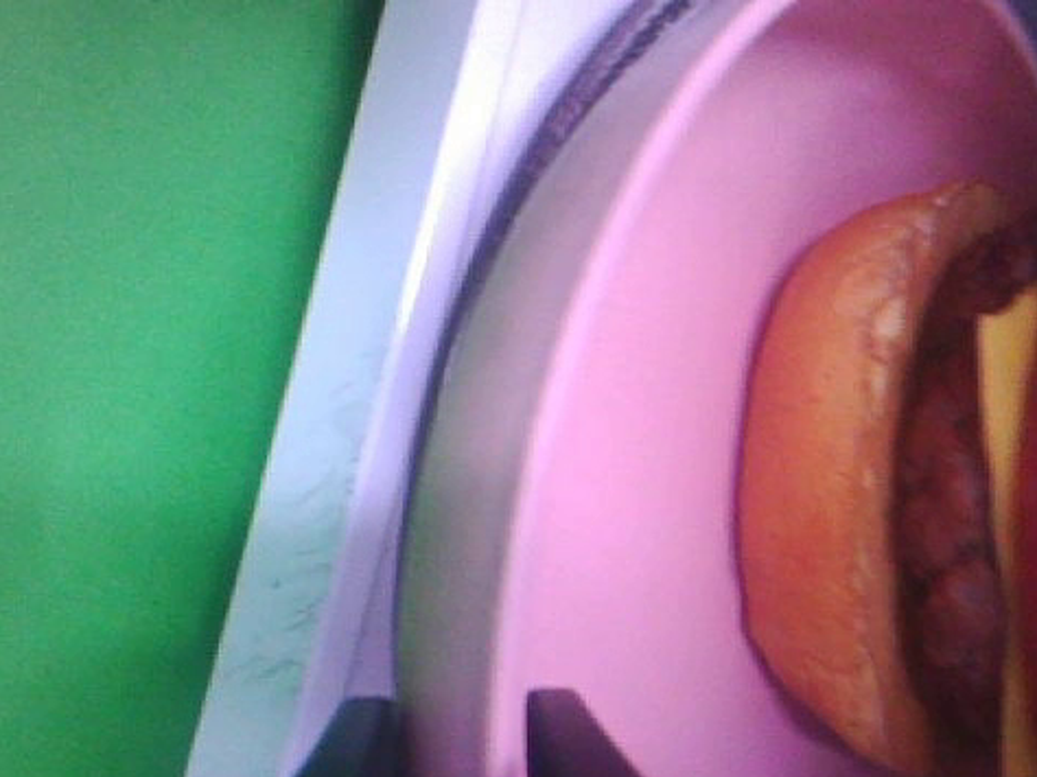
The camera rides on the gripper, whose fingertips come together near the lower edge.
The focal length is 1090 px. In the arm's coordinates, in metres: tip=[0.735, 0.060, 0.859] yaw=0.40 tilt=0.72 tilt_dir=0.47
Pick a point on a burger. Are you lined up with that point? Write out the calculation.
Burger: at (933, 480)
Where the gripper would land if lowered straight down: (89, 544)
Offset right in the image ≈ 0.094 m
Offset up in the image ≈ 0.016 m
Image right, in the arm's axes = (cos(yaw), sin(yaw)) = (cos(0.40), sin(0.40)) = (0.921, 0.389)
Image up, in the arm's axes = (-sin(yaw), cos(yaw)) = (-0.389, 0.921)
Move = offset right × image right + offset up × image up = 0.094 × (0.921, 0.389) + 0.016 × (-0.389, 0.921) = (0.080, 0.051) m
New position = tip + move = (0.735, 0.060) + (0.080, 0.051) = (0.815, 0.111) m
Length of the move = √(0.080² + 0.051²) = 0.095 m
Lined up (within 0.02 m)? 0.095 ≥ 0.02, so no
